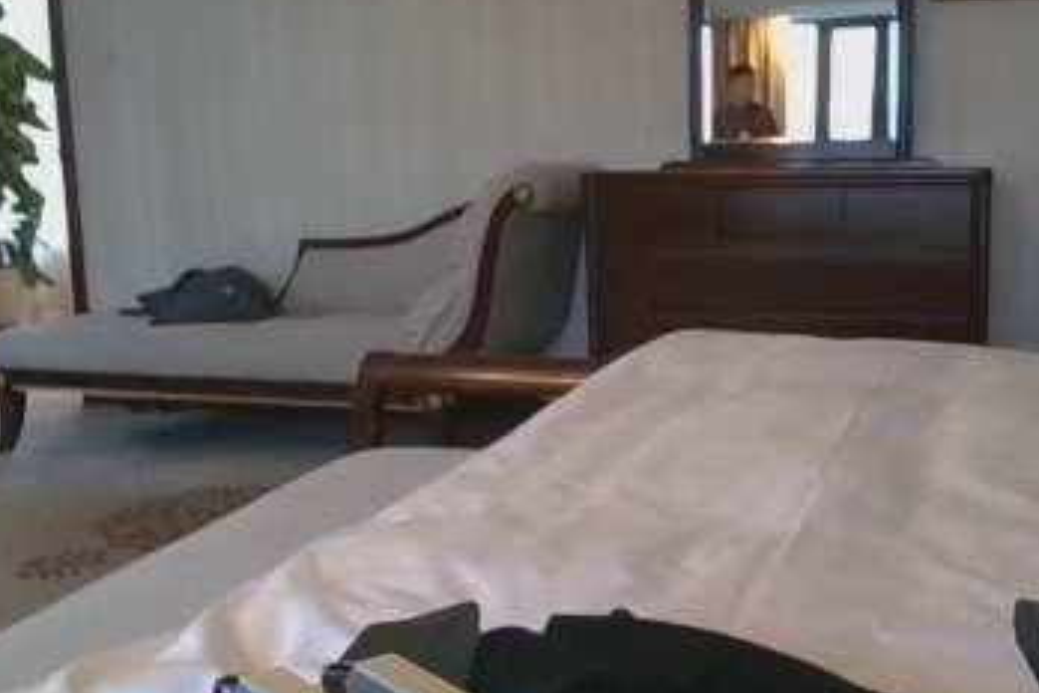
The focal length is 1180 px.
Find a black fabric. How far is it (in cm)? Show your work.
Location: (207, 297)
Edges: (138, 298), (269, 292)
Size in pixels = √((269 − 138)² + (298 − 292)²) = 131 px
Real size ≈ 43.0 cm
Distance = focal length × real size / size in pixels = 1180 × 43.0 / 131 = 387.3 cm
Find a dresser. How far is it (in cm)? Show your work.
Location: (822, 249)
Edges: (590, 263), (987, 247)
Size in pixels = √((987 − 590)² + (263 − 247)²) = 397 px
Real size ≈ 108.4 cm
Distance = focal length × real size / size in pixels = 1180 × 108.4 / 397 = 322.2 cm
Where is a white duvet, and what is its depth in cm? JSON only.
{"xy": [849, 506], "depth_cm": 96.9}
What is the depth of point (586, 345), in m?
3.59
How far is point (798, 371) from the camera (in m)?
1.54
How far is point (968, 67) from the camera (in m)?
3.41
